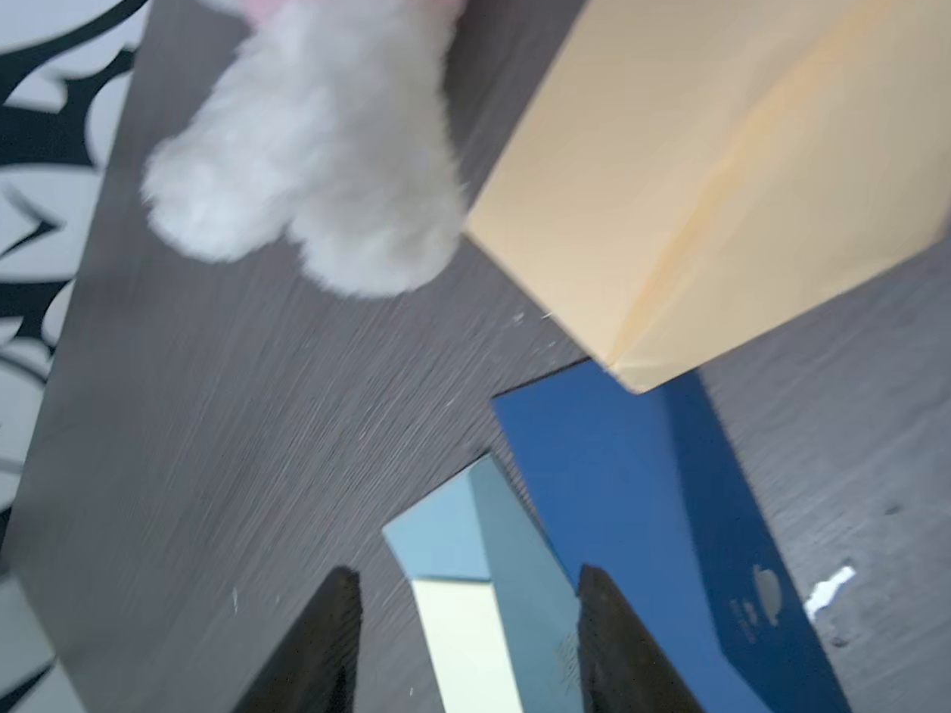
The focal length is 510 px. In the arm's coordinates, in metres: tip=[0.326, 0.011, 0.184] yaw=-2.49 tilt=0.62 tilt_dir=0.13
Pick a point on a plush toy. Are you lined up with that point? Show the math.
Plush toy: pixel (315, 154)
Spot straight below the gripper: (669, 365)
Offset right in the image ≈ -0.114 m
Offset up in the image ≈ 0.085 m
Image right, in the arm's axes = (cos(yaw), sin(yaw)) = (cos(-2.49), sin(-2.49)) = (-0.795, -0.606)
Image up, in the arm's axes = (-sin(yaw), cos(yaw)) = (0.606, -0.795)
Move = offset right × image right + offset up × image up = -0.114 × (-0.795, -0.606) + 0.085 × (0.606, -0.795) = (0.142, 0.002) m
New position = tip + move = (0.326, 0.011) + (0.142, 0.002) = (0.468, 0.013) m
Distance to move = √(0.142² + 0.002²) = 0.142 m
Lined up (within 0.02 m)? 0.142 ≥ 0.02, so no
